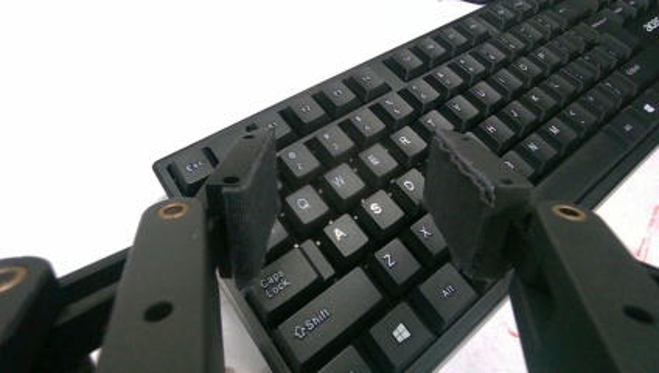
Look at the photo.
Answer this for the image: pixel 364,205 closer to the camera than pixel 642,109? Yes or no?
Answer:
yes
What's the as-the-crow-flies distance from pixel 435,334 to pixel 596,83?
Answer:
~179 mm
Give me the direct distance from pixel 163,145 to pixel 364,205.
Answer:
~104 mm
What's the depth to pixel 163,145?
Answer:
~165 mm
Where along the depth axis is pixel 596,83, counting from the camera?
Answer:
~194 mm
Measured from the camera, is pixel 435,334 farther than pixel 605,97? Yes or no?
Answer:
no
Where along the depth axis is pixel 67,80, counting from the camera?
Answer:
~181 mm
